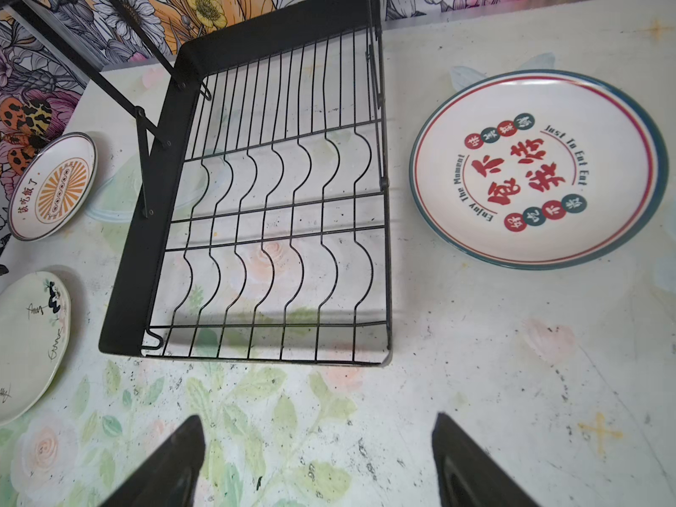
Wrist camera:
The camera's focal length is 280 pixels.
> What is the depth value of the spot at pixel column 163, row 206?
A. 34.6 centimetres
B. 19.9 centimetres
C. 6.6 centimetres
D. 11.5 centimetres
A. 34.6 centimetres
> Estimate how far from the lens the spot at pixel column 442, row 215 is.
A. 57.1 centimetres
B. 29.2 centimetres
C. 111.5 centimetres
B. 29.2 centimetres
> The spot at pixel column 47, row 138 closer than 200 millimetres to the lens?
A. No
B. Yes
A. No
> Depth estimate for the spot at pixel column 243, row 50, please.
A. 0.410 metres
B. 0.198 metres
A. 0.410 metres
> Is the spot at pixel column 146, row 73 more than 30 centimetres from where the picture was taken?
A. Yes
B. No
A. Yes
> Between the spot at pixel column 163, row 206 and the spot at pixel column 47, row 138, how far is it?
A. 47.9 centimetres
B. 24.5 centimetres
A. 47.9 centimetres
